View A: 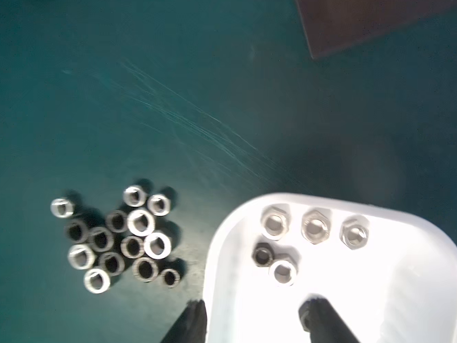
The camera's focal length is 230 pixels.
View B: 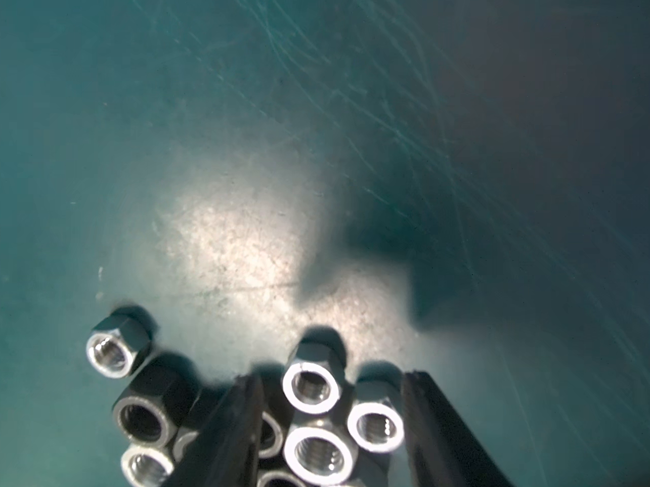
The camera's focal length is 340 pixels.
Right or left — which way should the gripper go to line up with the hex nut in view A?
Right.
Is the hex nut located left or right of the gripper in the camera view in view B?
Left.
